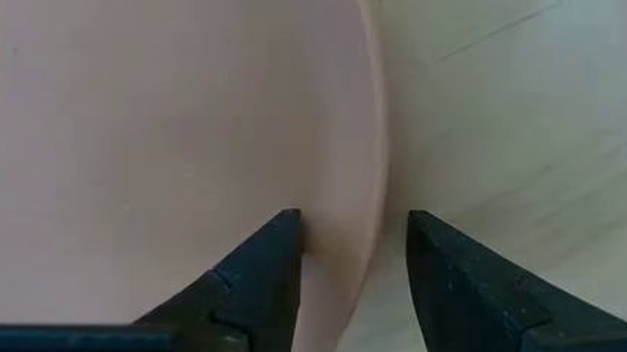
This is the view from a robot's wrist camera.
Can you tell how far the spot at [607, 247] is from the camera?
4 in

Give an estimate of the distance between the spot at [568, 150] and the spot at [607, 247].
1 in

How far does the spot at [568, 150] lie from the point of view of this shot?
4 in

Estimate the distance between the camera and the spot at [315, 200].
4 in

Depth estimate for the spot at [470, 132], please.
4 in

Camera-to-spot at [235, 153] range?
4 in

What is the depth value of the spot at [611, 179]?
4 in

